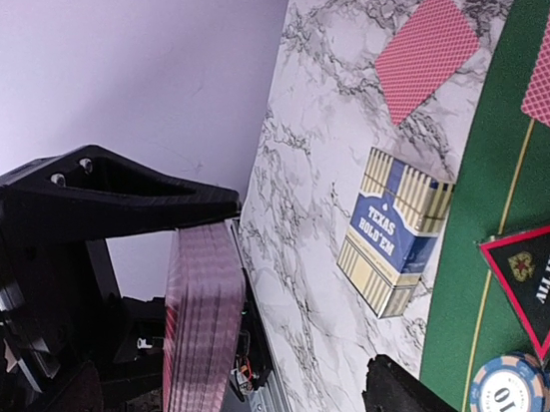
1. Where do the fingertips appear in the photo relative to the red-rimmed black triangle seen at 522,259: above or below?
below
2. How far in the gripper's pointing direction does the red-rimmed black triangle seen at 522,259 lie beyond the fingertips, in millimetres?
about 23 millimetres
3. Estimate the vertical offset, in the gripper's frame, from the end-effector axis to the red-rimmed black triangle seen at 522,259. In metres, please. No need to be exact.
up by 0.02 metres
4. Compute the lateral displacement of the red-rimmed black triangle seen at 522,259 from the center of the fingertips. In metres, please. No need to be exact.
right by 0.12 metres
